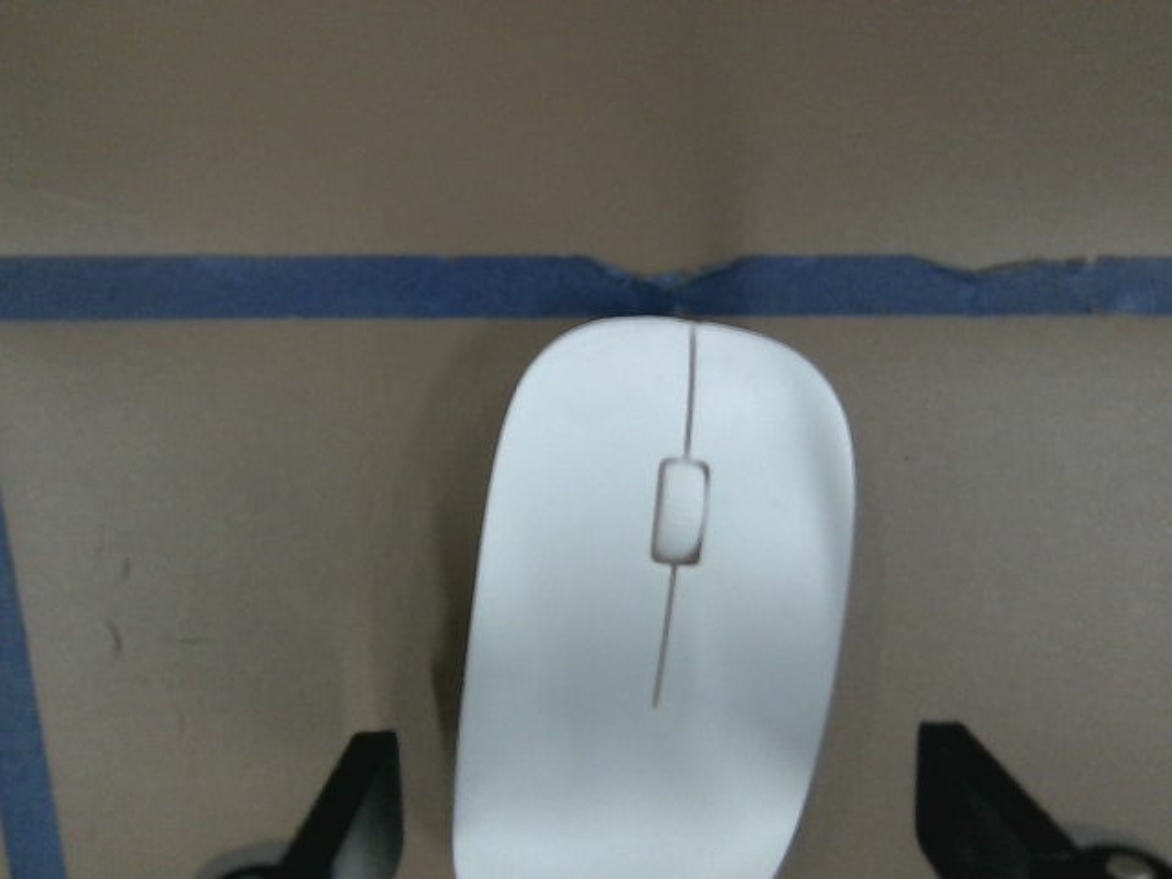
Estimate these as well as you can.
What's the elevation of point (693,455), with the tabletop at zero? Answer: It's 2.2 centimetres up.
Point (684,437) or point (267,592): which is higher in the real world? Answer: Point (684,437) is higher.
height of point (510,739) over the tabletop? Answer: Its height is 2.5 centimetres.
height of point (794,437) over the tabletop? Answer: It's 2.0 centimetres up.
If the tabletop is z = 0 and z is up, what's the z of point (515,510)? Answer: Its height is 2.2 centimetres.
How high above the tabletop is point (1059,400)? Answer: It's 0.0 centimetres up.
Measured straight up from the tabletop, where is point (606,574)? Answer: Its height is 2.4 centimetres.
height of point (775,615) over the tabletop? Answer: It's 2.4 centimetres up.
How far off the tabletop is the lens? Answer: It's 14.2 centimetres up.
